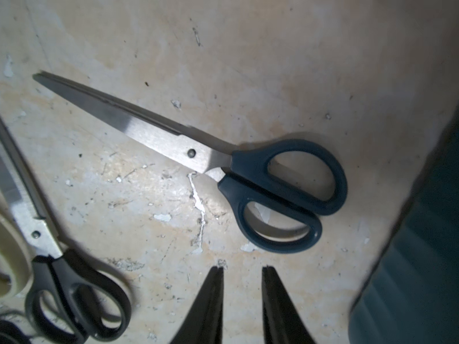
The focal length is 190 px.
Straight-line range from the fingertips to the steel-bladed blk scissors at 65,276: 11.7 centimetres.
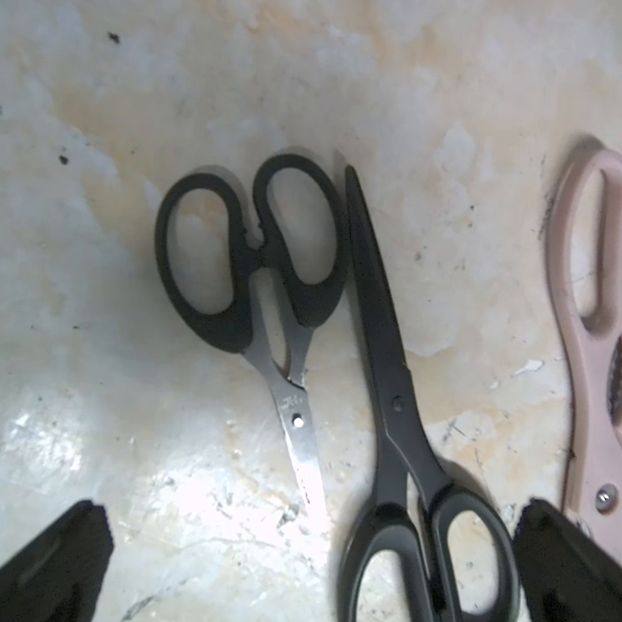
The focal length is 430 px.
Straight-line range from the fingertips to the all-black matte scissors at 384,529: 5.9 centimetres.
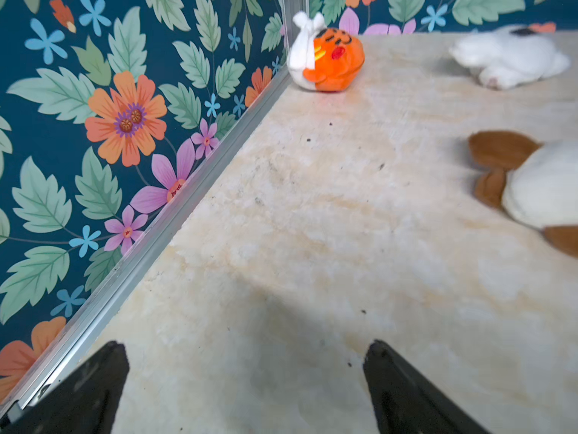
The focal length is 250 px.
Straight-line range from the fingertips to the white plush at 506,59: 36.5 centimetres.
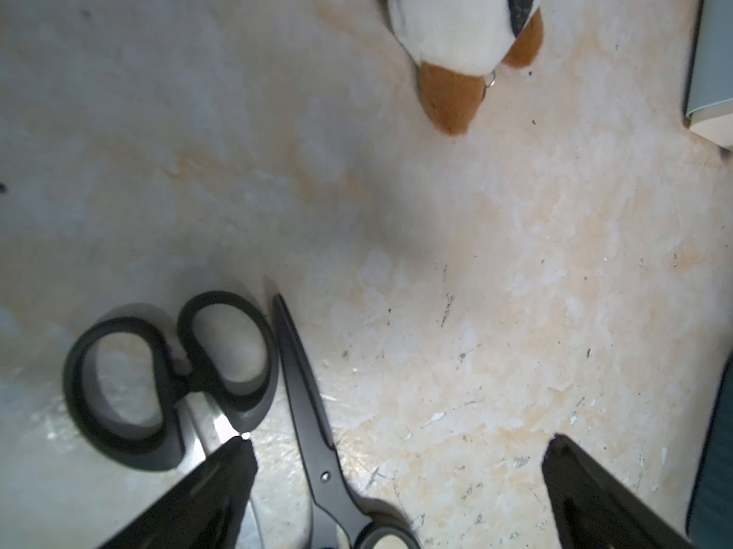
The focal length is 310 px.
Straight-line range from the fingertips to the brown-and-white plush toy: 13.5 centimetres.
